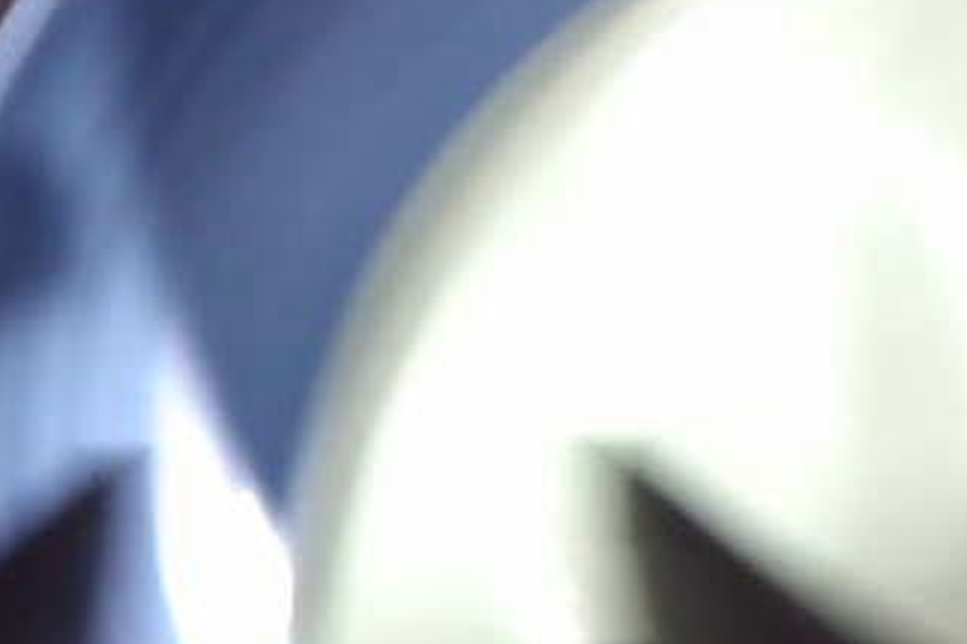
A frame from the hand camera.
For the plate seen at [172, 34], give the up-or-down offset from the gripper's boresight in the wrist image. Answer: 3.4cm up
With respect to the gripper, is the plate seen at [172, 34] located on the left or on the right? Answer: left
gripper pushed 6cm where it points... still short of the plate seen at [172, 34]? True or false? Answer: false
